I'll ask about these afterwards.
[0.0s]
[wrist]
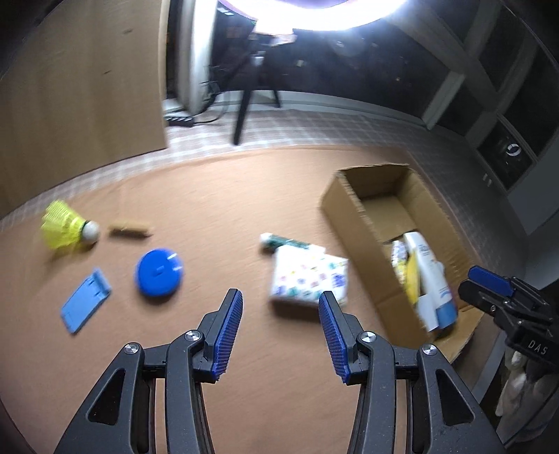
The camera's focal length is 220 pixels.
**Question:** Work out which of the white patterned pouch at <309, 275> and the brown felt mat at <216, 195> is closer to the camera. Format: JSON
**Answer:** {"answer": "white patterned pouch"}

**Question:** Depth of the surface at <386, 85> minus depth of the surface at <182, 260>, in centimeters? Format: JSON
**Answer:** {"answer_cm": 28.8}

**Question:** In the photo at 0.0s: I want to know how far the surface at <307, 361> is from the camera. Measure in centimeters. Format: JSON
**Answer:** {"answer_cm": 18.8}

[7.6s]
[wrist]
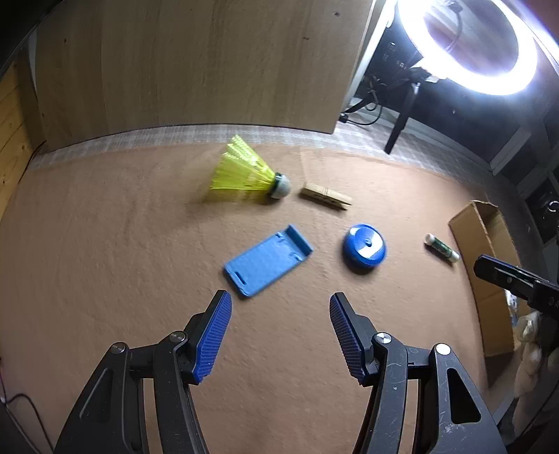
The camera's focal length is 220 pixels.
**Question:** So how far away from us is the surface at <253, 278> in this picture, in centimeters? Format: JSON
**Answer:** {"answer_cm": 18.3}

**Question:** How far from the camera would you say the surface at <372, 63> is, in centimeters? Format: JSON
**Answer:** {"answer_cm": 30.8}

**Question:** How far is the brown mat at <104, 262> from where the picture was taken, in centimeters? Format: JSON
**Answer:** {"answer_cm": 16.0}

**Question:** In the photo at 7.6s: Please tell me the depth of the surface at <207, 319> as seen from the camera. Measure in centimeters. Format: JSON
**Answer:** {"answer_cm": 8.9}

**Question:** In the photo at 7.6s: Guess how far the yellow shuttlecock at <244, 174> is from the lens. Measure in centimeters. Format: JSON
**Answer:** {"answer_cm": 19.9}

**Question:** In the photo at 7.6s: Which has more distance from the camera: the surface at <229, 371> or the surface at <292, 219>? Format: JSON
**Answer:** {"answer": "surface at <292, 219>"}

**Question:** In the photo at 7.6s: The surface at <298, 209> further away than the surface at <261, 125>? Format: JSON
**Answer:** {"answer": false}

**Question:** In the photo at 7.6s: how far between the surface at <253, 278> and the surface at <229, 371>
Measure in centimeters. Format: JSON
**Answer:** {"answer_cm": 8.3}

